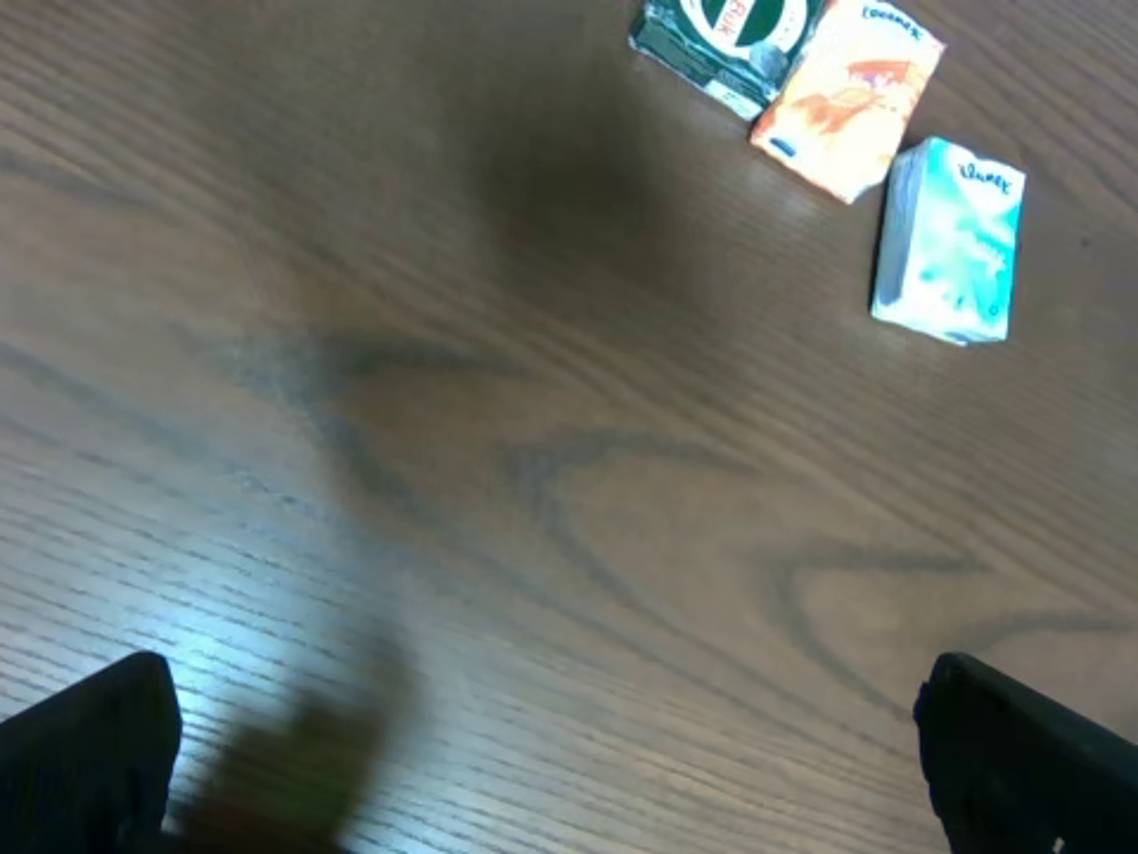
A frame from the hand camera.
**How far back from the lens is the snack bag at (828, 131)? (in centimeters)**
approx. 30.1 centimeters

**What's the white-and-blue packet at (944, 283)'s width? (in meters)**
approx. 0.054 meters

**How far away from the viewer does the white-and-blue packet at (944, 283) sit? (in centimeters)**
approx. 30.7 centimeters

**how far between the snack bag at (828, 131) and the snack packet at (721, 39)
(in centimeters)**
approx. 5.5 centimeters

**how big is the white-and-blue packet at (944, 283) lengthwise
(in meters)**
approx. 0.077 meters

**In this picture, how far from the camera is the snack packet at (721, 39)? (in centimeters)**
approx. 29.0 centimeters

